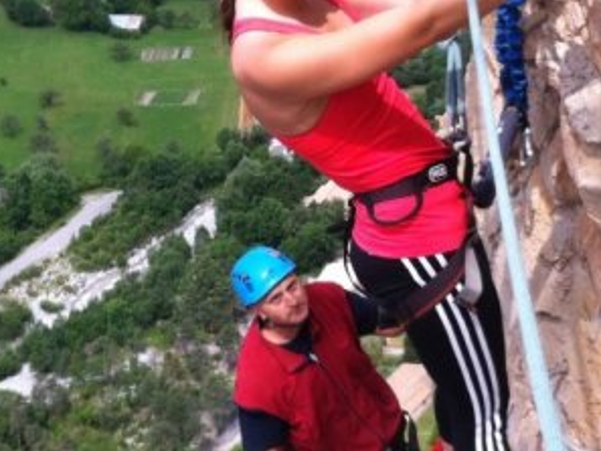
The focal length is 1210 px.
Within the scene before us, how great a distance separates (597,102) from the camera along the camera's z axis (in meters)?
4.78

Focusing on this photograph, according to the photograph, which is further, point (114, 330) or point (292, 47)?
point (114, 330)

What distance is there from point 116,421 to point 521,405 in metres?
28.8

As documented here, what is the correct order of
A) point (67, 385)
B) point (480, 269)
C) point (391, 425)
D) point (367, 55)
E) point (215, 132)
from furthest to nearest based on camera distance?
point (215, 132), point (67, 385), point (391, 425), point (480, 269), point (367, 55)

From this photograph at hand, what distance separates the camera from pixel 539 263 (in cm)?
593

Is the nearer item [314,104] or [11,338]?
[314,104]

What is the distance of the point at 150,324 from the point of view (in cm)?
3905

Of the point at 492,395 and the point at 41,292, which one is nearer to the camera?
the point at 492,395

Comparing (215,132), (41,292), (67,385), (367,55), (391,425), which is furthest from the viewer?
(215,132)

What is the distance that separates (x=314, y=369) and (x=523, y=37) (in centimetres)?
189

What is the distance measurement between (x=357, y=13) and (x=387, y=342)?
83.5ft

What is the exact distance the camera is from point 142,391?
34.9 meters

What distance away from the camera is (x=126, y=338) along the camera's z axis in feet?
126

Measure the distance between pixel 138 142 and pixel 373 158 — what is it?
49.1 m

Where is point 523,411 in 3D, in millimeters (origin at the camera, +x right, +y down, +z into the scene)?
(1239, 1034, 6750)

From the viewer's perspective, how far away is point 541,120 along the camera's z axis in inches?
221

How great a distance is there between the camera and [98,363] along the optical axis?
122 feet

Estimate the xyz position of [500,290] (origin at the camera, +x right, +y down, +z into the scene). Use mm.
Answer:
(1118, 360, 6745)

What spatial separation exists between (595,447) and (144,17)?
57.5m

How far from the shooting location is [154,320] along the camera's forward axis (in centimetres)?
3920

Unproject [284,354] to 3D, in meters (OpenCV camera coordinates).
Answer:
(-0.06, 0.47, 4.44)

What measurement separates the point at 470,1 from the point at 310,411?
2223 mm

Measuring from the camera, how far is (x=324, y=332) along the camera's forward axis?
14.8 feet
